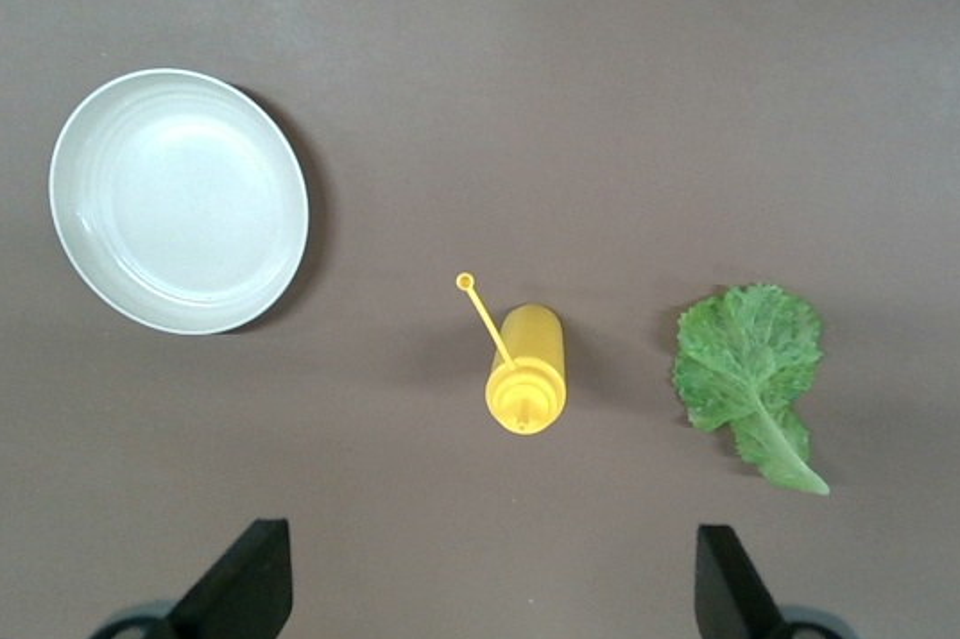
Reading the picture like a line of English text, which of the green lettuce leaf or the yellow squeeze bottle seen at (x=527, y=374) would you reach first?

the yellow squeeze bottle

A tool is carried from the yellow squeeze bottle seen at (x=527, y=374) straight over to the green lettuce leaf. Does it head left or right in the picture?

right

